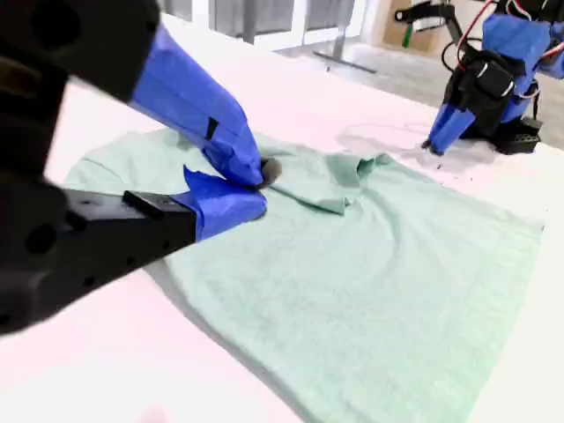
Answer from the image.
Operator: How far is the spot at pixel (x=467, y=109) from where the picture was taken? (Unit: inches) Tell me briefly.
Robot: The camera sees the spot at pixel (x=467, y=109) at a depth of 12 inches.
